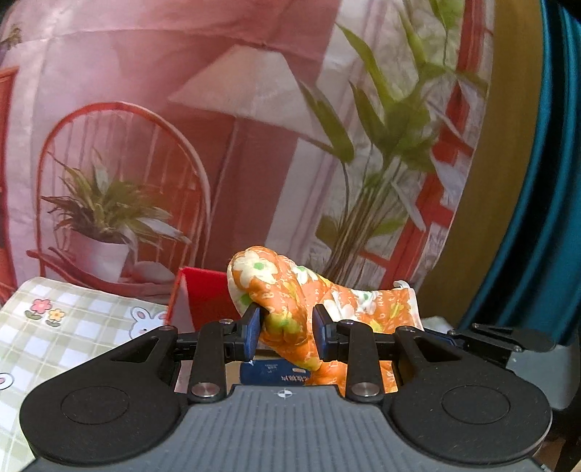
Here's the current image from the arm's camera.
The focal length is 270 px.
Checking: how far is the red cardboard box located at 203,301 from my camera right now? Answer in a sentence. -> The picture puts the red cardboard box located at 203,301 at a depth of 0.317m.
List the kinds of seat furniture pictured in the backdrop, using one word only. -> Chair
Tell me the distance from the viewpoint to the spot at 183,324. Answer in a sentence. -> The range from the camera to the spot at 183,324 is 0.272m.
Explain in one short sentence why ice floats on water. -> Ice floats because it is less dense than liquid water.
farther from camera: the spot at 159,43 or the spot at 167,256? Answer in a sentence. -> Of the spot at 159,43 and the spot at 167,256, the camera is farther from the spot at 167,256.
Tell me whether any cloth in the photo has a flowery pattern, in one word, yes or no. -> Yes
Between the spot at 167,256 and the red cardboard box located at 203,301, what's the distance? Answer in a sentence. -> Measured point to point, the spot at 167,256 and the red cardboard box located at 203,301 are 0.190m apart.
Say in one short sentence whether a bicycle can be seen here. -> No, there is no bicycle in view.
